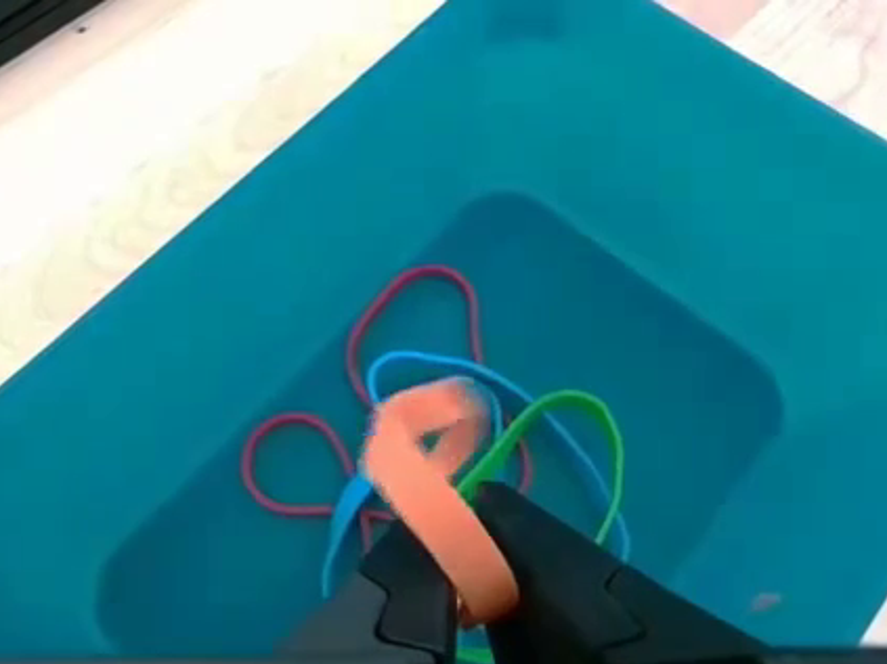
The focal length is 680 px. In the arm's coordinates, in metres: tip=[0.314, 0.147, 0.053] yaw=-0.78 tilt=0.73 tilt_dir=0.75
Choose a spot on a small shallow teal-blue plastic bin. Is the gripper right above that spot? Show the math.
Small shallow teal-blue plastic bin: at (737, 271)
Spot straight below the gripper: (429, 553)
Gap right in the image ≈ 0.077 m
Gap up in the image ≈ 0.067 m
Image right, in the arm's axes = (cos(yaw), sin(yaw)) = (cos(-0.78), sin(-0.78)) = (0.711, -0.703)
Image up, in the arm's axes = (-sin(yaw), cos(yaw)) = (0.703, 0.711)
Move = gap right × image right + gap up × image up = 0.077 × (0.711, -0.703) + 0.067 × (0.703, 0.711) = (0.102, -0.006) m
New position = tip + move = (0.314, 0.147) + (0.102, -0.006) = (0.416, 0.141) m
Length of the move = √(0.102² + (-0.006)²) = 0.102 m
Lined up (within 0.02 m)? 0.102 ≥ 0.02, so no
